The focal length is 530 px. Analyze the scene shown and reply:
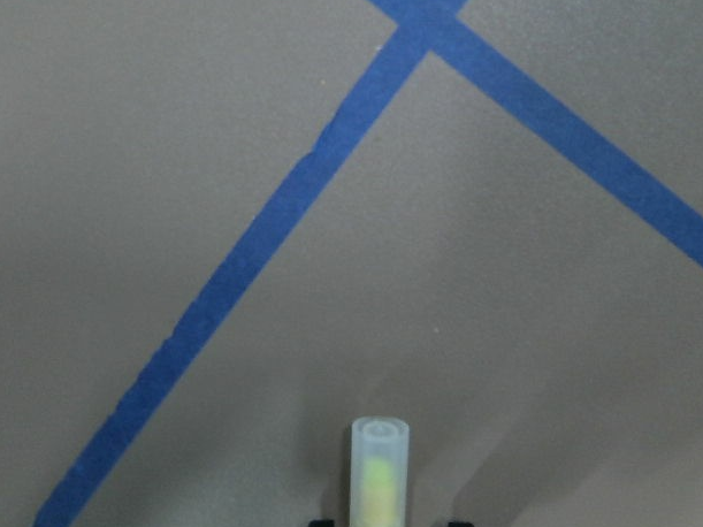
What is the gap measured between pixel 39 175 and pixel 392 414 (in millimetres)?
120

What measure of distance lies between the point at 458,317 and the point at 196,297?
0.243 ft

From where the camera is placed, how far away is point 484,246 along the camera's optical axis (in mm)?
146

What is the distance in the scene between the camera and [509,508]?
0.514 feet

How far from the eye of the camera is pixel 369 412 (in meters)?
0.15

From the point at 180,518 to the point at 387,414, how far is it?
0.07 meters

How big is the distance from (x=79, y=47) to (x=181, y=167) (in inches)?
1.61

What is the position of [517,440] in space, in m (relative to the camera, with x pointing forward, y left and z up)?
(0.154, -0.048, -0.051)

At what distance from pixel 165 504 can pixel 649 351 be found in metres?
0.15

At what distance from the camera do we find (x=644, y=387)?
0.15 m

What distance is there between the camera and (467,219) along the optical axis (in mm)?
145

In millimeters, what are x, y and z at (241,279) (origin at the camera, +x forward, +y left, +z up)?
(149, 31, -4)

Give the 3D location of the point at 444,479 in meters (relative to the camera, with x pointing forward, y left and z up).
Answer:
(0.156, -0.027, -0.063)

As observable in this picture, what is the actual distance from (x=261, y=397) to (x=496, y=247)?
0.259 feet

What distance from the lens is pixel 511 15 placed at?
137 millimetres

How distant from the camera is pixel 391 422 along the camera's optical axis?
0.489ft

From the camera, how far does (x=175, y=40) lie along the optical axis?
0.14 meters

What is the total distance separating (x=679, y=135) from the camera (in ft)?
0.46
